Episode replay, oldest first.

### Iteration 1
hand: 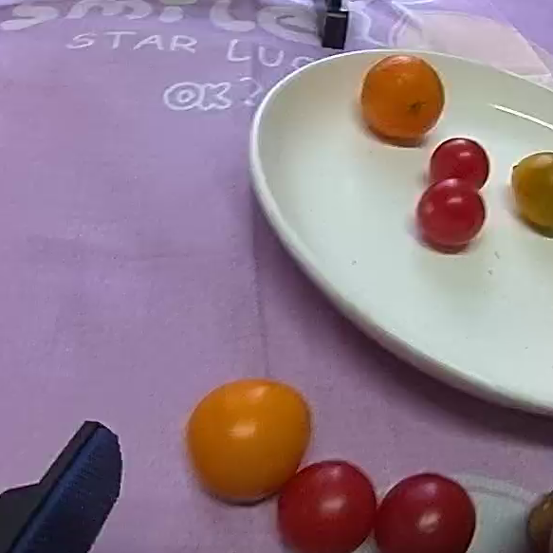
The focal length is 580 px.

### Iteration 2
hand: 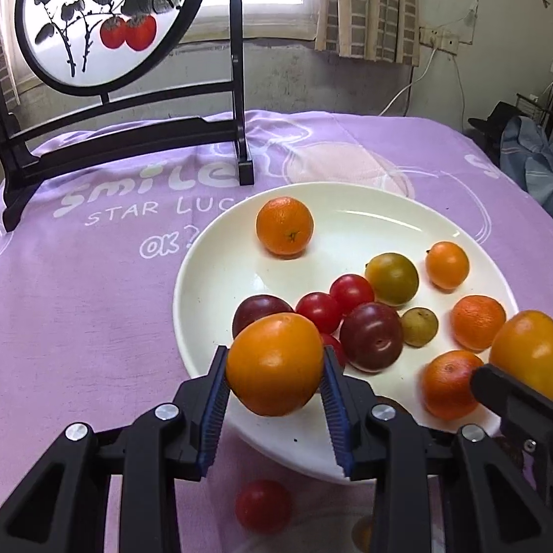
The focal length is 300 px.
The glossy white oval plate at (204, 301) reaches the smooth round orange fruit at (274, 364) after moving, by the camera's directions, 2 in right, 1 in down and 4 in back.
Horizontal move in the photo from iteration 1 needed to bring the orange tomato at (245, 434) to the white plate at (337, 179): right.
